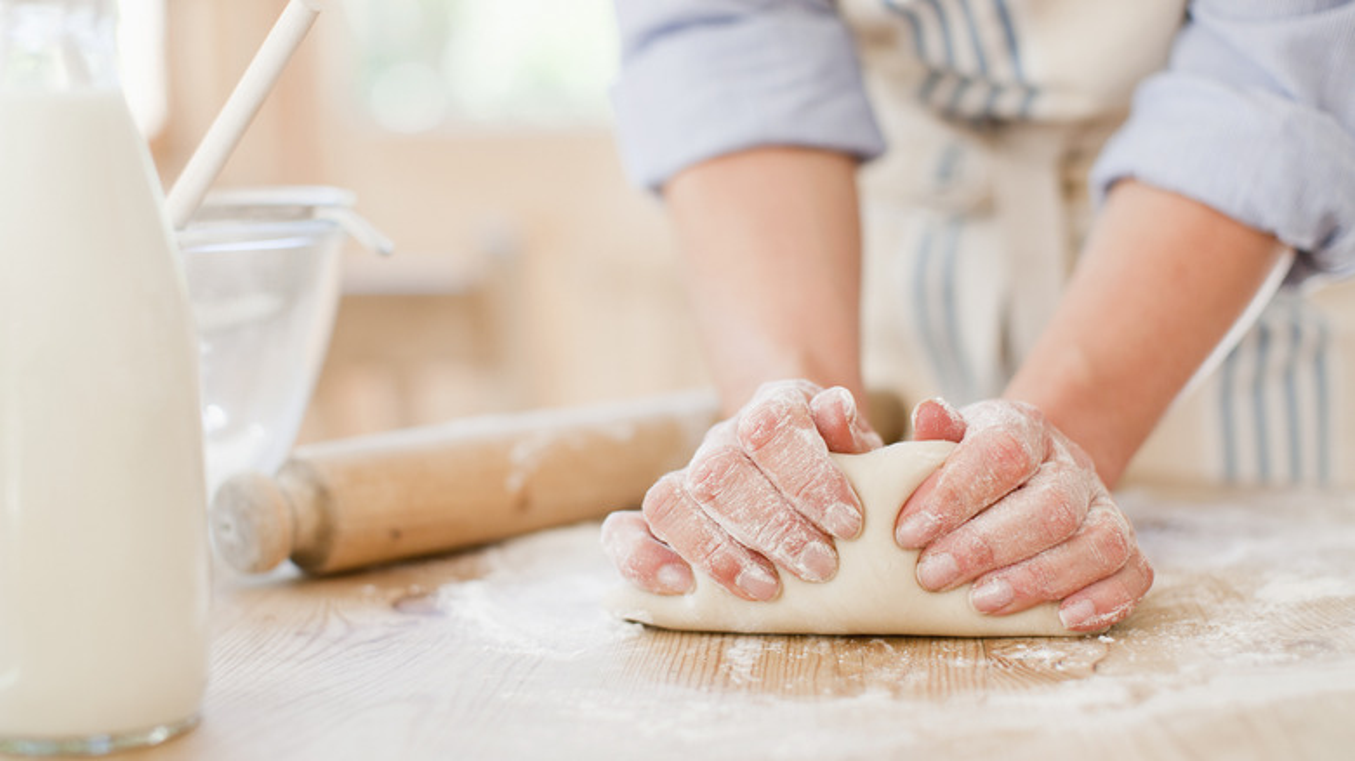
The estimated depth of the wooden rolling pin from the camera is 38 inches.
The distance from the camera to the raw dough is 31 inches.
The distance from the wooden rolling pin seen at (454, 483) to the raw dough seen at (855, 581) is 10 inches.
